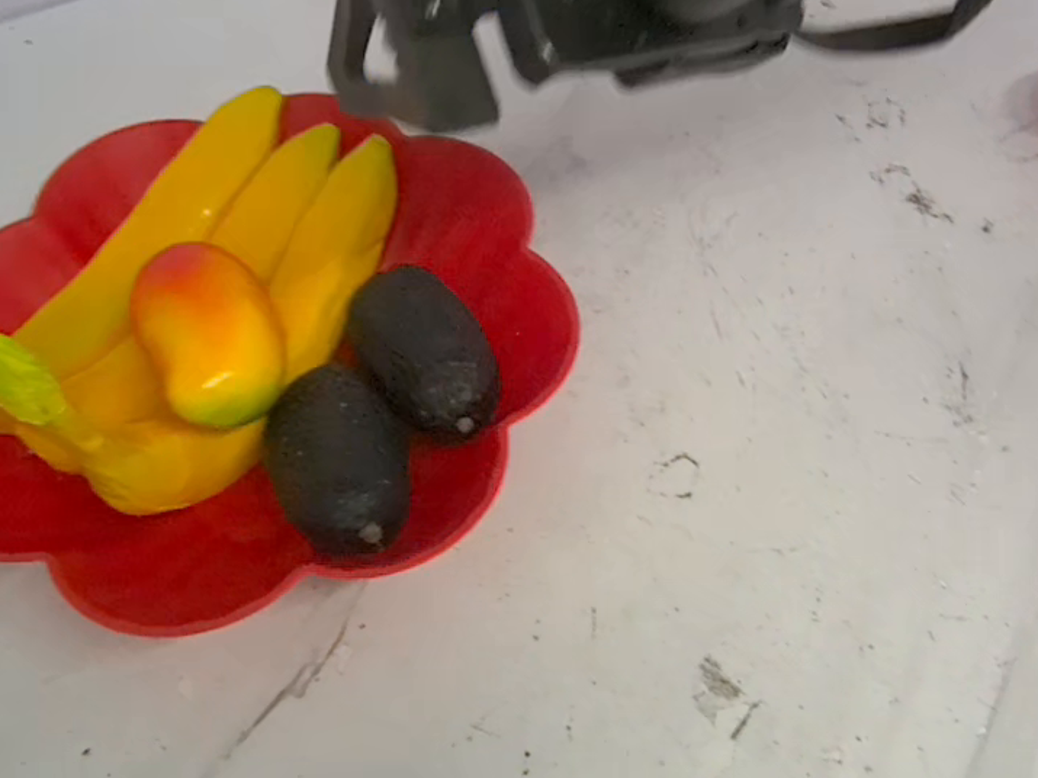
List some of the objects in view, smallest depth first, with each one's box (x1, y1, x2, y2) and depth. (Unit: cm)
dark avocado: [264, 366, 411, 559]; 34.7 cm
red and yellow mango: [128, 242, 286, 430]; 35.1 cm
dark avocado: [348, 267, 499, 441]; 37.3 cm

